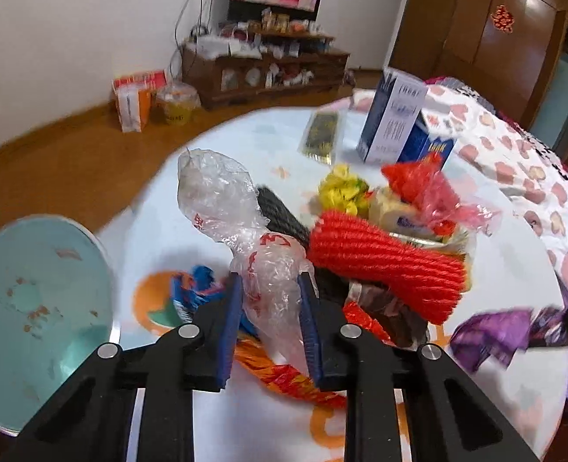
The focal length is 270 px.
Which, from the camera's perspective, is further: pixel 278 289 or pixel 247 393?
pixel 247 393

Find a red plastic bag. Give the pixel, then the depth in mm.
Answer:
[425, 188], 214 mm

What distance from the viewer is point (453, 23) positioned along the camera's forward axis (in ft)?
7.005

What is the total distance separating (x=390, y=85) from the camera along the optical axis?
0.936 feet

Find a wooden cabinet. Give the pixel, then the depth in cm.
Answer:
(263, 66), 168.1 cm

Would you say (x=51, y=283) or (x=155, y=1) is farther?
(x=155, y=1)

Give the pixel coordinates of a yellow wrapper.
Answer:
(342,188)

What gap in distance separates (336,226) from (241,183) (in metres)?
0.066

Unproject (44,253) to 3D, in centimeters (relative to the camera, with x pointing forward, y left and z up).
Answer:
(22.3, 27.9, -3.2)

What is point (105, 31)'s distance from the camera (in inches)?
42.41

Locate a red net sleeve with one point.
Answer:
(386, 258)

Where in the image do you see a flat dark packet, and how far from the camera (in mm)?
(321, 136), 356 mm

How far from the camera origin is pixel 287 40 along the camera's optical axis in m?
1.739

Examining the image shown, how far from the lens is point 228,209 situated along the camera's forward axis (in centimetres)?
14.4

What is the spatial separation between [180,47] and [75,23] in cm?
83.4

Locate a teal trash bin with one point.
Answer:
(27, 312)

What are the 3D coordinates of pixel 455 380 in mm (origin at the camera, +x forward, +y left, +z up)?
(55, -47, -41)

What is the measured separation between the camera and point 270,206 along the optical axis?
0.694 feet

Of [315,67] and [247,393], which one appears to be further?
[315,67]

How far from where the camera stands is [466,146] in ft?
2.461

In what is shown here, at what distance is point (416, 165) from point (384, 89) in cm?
13.2

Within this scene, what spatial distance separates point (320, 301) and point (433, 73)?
401.8 centimetres

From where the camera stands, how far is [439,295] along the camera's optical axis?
0.487 ft
